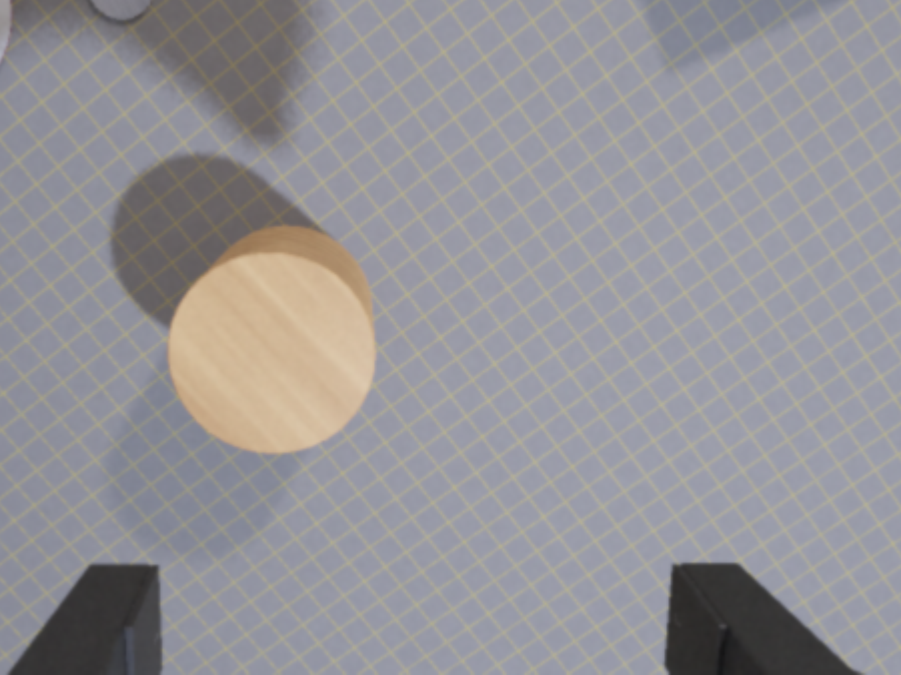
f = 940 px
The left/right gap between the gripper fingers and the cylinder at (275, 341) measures 0.027 m to the left.
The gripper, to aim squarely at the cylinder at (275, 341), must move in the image up.
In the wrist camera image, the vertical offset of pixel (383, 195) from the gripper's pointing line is 0.045 m up.
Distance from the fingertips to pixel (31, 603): 0.225 m.
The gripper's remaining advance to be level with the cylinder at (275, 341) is 0.112 m.
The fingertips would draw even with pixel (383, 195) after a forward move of 0.169 m.
